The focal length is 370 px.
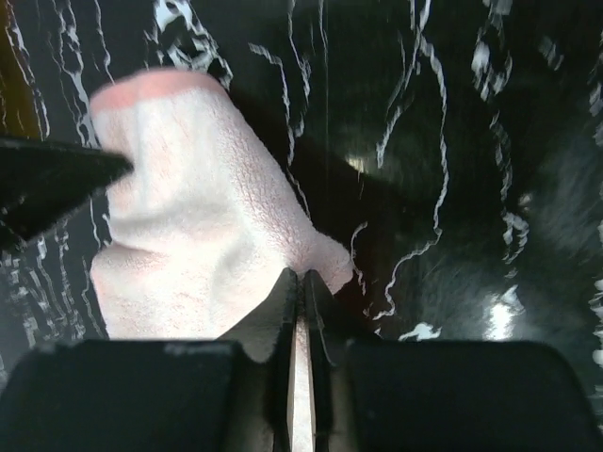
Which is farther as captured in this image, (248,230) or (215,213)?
(215,213)

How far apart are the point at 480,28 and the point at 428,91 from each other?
0.030 m

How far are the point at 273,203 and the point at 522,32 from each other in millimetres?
124

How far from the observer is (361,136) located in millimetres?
179

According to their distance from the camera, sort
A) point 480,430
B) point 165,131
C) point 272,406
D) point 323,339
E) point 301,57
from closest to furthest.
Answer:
point 480,430, point 272,406, point 323,339, point 301,57, point 165,131

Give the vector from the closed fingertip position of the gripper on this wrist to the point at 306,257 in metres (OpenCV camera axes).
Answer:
(0.002, -0.007, 0.015)

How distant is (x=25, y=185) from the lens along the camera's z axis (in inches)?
8.27

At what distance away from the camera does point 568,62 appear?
136 millimetres

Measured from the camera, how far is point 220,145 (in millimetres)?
200

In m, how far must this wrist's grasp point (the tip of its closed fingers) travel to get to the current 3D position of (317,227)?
0.060

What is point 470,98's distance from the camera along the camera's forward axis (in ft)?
0.504

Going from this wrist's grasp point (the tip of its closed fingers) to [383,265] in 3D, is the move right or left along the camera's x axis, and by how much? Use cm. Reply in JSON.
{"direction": "right", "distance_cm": 4.3}

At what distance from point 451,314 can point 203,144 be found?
16.1 centimetres

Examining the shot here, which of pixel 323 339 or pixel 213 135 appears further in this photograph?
pixel 213 135

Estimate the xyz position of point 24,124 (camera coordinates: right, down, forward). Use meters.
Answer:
(-0.235, -0.088, 0.306)

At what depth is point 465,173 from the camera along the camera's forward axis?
0.163 m

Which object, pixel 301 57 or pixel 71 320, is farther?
pixel 71 320

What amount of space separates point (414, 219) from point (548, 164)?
0.059 metres

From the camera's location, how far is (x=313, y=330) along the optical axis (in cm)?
8.8

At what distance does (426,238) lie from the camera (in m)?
0.179

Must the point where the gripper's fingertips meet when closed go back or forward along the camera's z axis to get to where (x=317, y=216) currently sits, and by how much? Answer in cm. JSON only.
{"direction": "forward", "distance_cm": 5.4}

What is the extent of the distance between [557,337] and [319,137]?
0.145 meters

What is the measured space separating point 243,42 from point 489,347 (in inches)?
7.89

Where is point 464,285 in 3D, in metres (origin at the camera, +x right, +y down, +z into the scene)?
(0.076, 0.027, 0.177)

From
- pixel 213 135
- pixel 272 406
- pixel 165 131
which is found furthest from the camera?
pixel 165 131

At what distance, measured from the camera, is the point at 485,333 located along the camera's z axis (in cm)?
17.8

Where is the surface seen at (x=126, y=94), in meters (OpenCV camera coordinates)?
(-0.113, -0.086, 0.232)
